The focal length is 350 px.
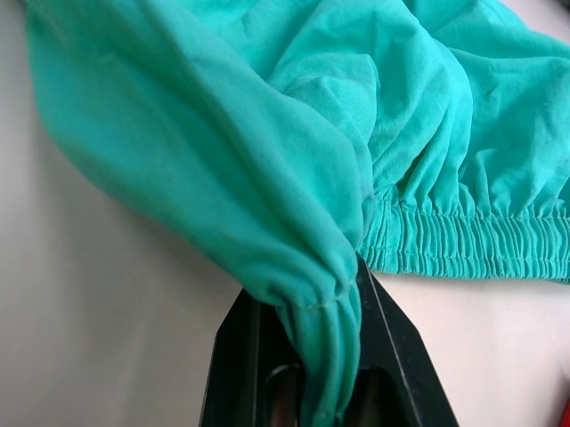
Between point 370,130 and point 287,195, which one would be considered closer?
point 287,195

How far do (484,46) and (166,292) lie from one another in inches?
6.88

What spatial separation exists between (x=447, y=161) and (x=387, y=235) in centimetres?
3.9

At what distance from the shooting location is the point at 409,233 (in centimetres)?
11.5

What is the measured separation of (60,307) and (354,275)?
0.09 m

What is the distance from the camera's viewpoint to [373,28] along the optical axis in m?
0.11

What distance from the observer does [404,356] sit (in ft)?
0.19

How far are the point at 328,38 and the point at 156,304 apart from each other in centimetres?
9.5

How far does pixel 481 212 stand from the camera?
12.8 cm

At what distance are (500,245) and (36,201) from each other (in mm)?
156

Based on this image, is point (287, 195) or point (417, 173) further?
point (417, 173)

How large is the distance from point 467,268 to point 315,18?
96 mm

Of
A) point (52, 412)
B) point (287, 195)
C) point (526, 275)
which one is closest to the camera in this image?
point (287, 195)

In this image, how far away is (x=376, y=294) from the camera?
0.06 meters

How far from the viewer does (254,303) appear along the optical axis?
0.205ft

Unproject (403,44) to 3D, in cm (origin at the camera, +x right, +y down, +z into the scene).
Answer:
(3.8, -5.4, 11.1)

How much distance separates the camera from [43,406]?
0.288ft

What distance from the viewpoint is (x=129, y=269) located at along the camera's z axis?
0.342 feet

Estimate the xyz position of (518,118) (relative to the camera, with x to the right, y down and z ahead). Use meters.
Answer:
(0.097, -0.038, 0.144)

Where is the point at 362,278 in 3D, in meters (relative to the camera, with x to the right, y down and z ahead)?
(0.014, 0.013, 0.065)

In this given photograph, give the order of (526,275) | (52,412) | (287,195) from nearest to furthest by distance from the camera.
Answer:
(287,195)
(52,412)
(526,275)

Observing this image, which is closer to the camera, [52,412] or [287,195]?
[287,195]

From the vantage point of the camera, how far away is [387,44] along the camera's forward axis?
0.365 ft
